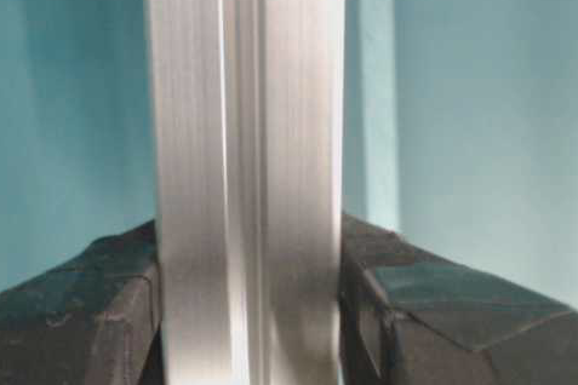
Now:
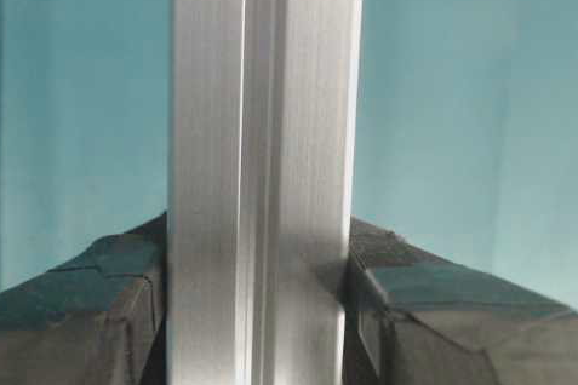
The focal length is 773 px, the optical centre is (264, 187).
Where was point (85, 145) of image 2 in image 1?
[78, 241]
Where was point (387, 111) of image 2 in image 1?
[547, 120]
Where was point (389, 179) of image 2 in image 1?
[564, 228]
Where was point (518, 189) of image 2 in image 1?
out of view
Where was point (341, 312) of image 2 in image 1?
moved
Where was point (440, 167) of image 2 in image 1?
out of view
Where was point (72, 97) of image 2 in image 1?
[46, 171]
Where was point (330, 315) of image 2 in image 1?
moved
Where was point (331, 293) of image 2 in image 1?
moved
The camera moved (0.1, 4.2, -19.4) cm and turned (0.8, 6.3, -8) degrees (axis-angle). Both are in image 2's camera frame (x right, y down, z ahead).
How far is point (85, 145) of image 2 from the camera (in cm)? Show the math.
Match in image 1: (78, 241)
Lens distortion: small
Without the rotation = (78, 241) rotated by (-0.8, -6.3, 8) degrees = (-21, 220)
Shift in x = -21 - 85 = -106 px
Pixels from centre = -21 - 264 = -285 px
Depth = (focal length * move right - pixels from centre * move ahead) / shift = (773 * 0.1 - (-285) * (-19.4)) / (-106) = (77.3 - 5529) / (-106) = -5451.7 / (-106) = 51.4 cm
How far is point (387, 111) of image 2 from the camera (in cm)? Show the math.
Match in image 1: (547, 120)
Lens distortion: small
Without the rotation = (547, 120) rotated by (-0.8, -6.3, 8) degrees = (460, 166)
Shift in x = 460 - 387 = 73 px
Pixels from centre = 460 - 264 = 196 px
Depth = (focal length * move right - pixels from centre * move ahead) / shift = (773 * 0.1 - 196 * (-19.4)) / 73 = (77.3 - (-3802.4)) / 73 = 3879.7 / 73 = 53.1 cm
